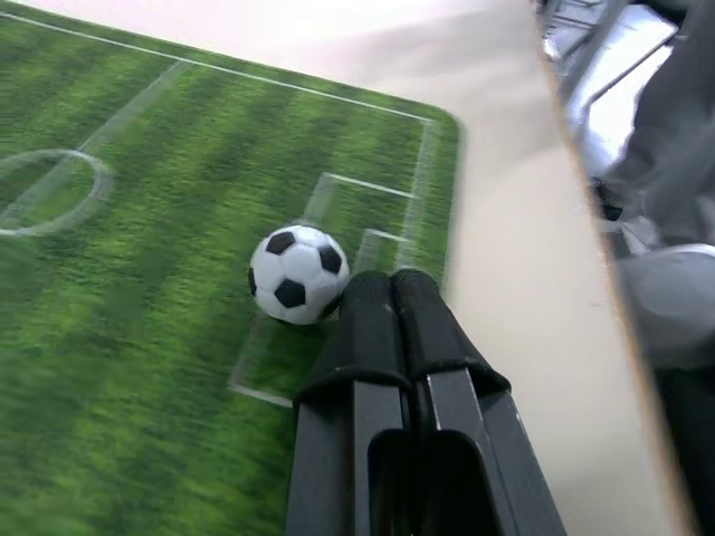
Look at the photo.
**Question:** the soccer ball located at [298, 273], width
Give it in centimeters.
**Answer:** 2.2 cm

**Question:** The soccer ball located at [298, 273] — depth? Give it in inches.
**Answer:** 3.7 in

